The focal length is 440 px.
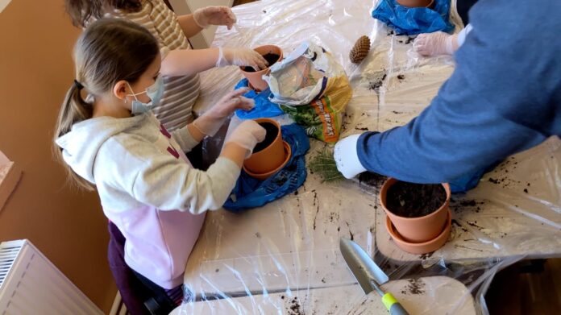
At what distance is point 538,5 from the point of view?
46 centimetres

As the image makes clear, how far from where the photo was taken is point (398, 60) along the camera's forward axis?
3.85ft

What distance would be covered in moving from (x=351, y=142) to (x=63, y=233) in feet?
3.60

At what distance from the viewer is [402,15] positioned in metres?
1.23

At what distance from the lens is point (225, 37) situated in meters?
1.56

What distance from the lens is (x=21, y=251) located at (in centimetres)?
115

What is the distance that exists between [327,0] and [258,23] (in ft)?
0.82

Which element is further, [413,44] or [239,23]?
[239,23]

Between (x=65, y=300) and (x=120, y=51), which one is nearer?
(x=120, y=51)

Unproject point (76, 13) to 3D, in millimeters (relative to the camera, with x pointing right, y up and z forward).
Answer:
(-522, 370, 1132)

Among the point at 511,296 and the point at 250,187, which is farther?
the point at 511,296

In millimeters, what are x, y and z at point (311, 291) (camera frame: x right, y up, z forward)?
(58, -249, 820)

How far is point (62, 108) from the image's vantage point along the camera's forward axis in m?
0.88

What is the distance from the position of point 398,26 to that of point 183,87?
0.65 metres

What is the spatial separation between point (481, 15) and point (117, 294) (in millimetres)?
1619

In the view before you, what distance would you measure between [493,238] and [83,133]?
2.55 ft

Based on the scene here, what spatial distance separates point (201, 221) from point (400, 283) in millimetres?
469

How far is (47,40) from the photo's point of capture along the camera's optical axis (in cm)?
153

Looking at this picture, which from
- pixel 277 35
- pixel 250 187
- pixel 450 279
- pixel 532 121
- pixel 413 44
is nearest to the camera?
pixel 532 121

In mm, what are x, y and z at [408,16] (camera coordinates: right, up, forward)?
(353, 389, 1217)

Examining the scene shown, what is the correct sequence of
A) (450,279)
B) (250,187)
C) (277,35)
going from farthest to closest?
(277,35)
(250,187)
(450,279)

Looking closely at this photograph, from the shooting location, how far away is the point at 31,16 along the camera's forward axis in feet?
4.82

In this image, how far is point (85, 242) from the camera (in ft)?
5.21
